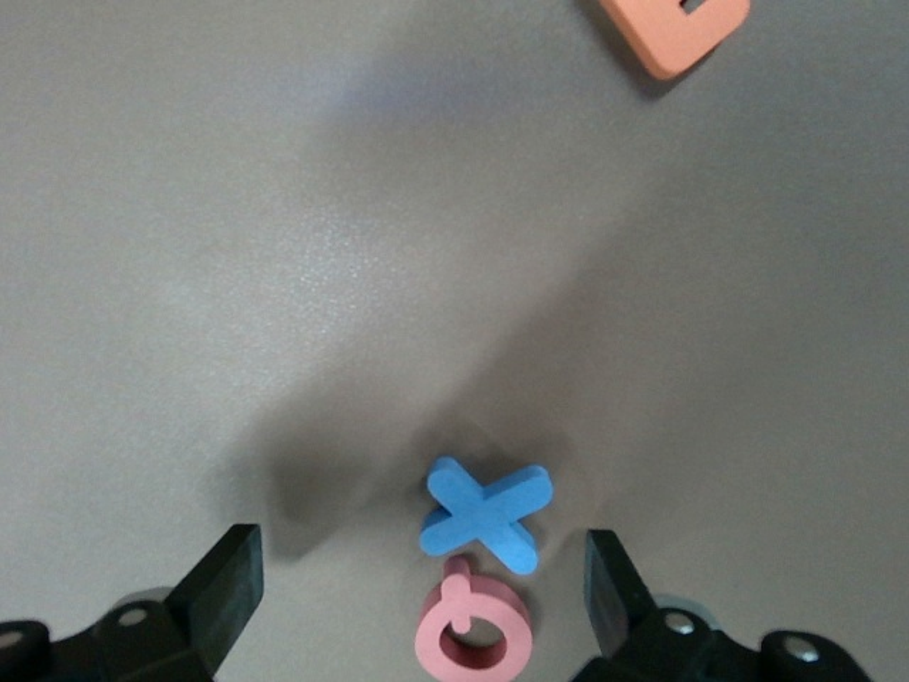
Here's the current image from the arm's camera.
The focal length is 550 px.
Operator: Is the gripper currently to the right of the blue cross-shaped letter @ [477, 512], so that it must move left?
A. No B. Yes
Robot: A
